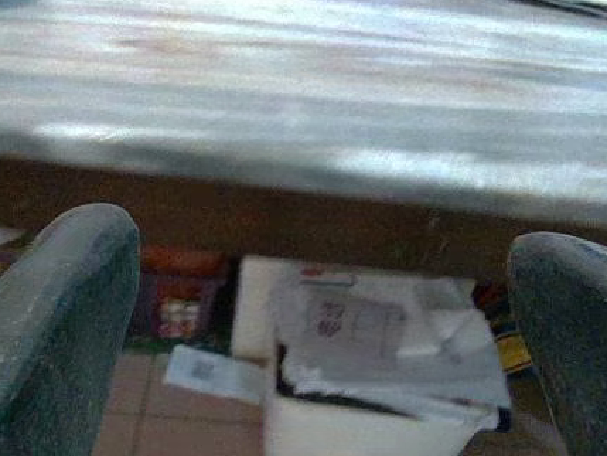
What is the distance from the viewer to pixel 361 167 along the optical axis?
29.5 centimetres

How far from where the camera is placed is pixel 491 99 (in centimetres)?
38.8

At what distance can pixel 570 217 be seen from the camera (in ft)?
1.018

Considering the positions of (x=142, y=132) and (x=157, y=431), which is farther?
(x=157, y=431)

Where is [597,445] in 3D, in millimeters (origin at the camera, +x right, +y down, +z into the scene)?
(38, 28, 77)

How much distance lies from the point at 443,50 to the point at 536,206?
0.195 m

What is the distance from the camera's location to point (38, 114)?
0.915 ft

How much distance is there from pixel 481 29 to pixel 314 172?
318 millimetres

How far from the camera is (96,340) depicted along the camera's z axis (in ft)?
0.258

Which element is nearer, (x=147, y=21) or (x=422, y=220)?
(x=422, y=220)

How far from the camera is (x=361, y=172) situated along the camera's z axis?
294 millimetres

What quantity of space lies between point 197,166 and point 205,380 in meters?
0.784

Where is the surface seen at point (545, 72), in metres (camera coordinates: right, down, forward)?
(0.192, -0.123, 0.457)

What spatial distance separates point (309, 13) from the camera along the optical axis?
1.531ft

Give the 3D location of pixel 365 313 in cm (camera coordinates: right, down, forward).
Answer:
(9.2, 12.7, 86.6)

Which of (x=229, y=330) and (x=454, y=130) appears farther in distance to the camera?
(x=229, y=330)

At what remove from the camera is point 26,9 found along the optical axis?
14.56 inches

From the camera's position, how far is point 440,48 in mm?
454

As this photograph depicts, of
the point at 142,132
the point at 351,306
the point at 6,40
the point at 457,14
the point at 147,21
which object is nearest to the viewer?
the point at 142,132

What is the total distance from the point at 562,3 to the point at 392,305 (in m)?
0.470

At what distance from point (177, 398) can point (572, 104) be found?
78.0cm

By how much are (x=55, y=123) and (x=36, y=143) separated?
0.014 meters

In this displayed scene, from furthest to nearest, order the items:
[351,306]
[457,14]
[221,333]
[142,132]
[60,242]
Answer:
[221,333] > [351,306] > [457,14] > [142,132] > [60,242]
